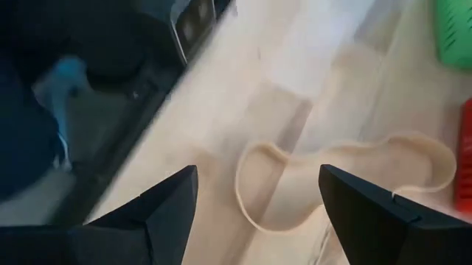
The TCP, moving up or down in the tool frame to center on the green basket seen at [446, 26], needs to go 6.9 cm up.
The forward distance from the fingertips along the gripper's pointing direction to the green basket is 11.2 cm.
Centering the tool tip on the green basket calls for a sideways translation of 15.4 cm to the right.
